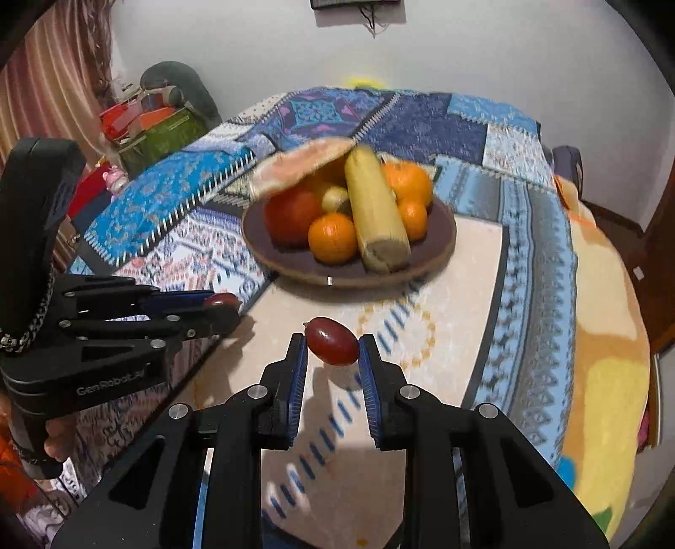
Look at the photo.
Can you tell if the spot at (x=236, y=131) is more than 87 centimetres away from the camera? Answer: no
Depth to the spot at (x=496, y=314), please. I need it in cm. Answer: 16.4 centimetres
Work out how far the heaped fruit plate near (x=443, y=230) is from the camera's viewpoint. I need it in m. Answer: 0.210 metres
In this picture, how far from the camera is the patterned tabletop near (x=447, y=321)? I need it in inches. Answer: 6.6 inches
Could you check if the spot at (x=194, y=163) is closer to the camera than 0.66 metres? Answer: yes
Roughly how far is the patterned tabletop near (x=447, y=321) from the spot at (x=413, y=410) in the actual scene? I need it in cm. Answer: 11.4 centimetres
